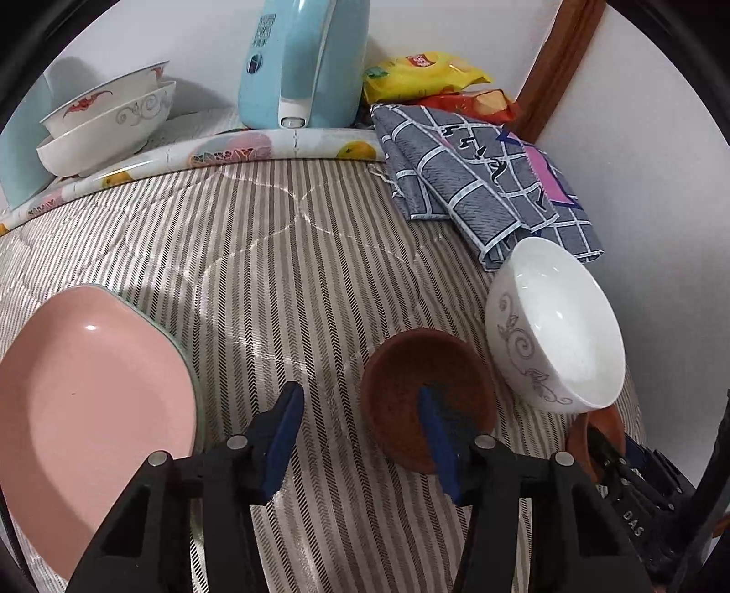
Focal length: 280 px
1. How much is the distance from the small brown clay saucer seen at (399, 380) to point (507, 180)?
24.5 cm
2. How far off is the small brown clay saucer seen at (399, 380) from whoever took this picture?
13.8 cm
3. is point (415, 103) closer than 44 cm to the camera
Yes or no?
Yes
